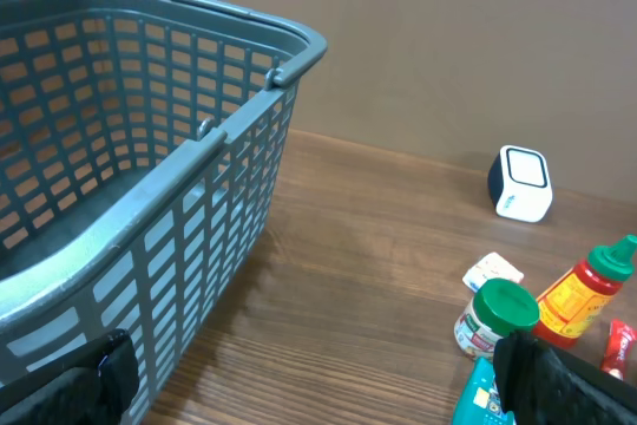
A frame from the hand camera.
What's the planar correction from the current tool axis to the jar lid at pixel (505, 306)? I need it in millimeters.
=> 201 millimeters right / 202 millimeters down
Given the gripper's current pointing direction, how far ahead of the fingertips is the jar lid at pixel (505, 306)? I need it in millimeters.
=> around 260 millimeters
